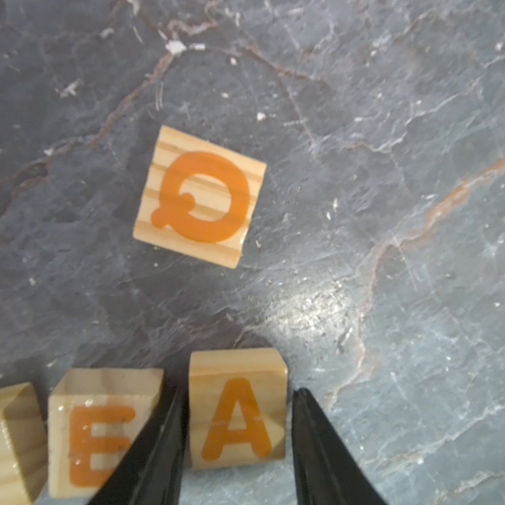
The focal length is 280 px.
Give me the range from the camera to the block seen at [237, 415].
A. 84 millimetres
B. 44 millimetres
A.
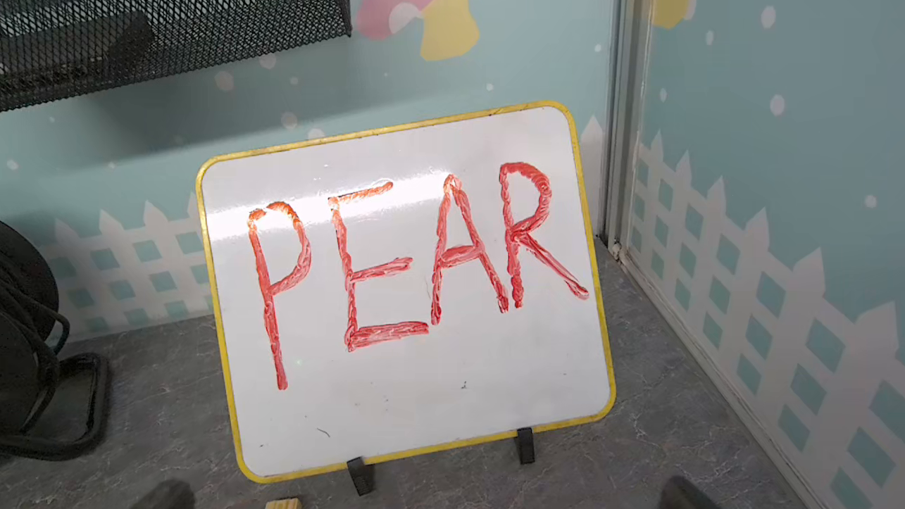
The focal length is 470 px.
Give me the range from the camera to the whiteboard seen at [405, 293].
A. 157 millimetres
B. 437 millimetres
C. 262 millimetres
B.
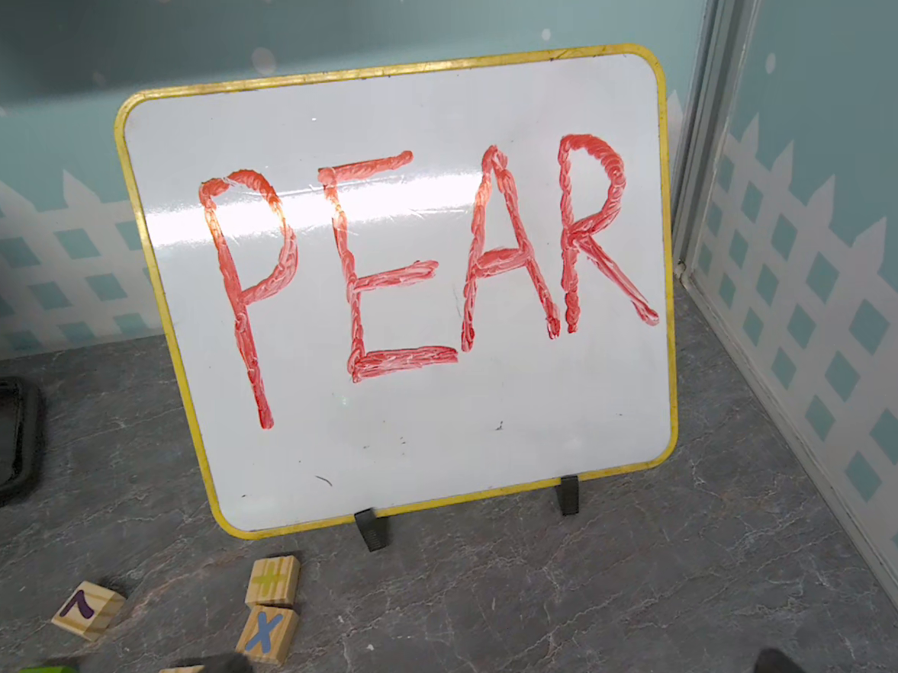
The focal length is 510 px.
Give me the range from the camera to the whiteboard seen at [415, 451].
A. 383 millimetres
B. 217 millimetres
A.
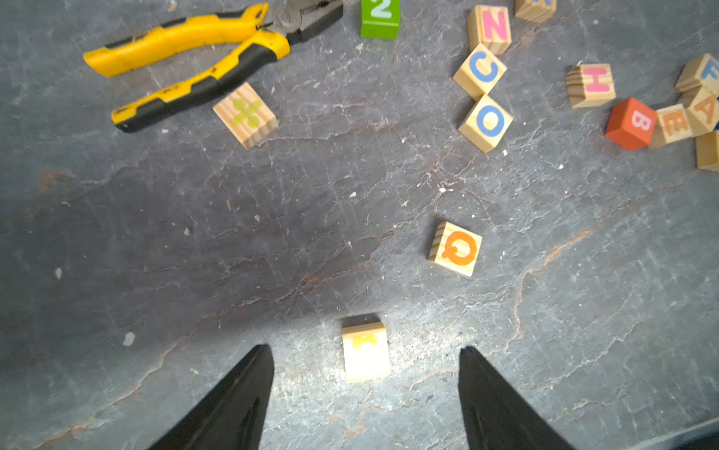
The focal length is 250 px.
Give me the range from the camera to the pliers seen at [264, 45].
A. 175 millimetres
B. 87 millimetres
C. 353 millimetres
A.
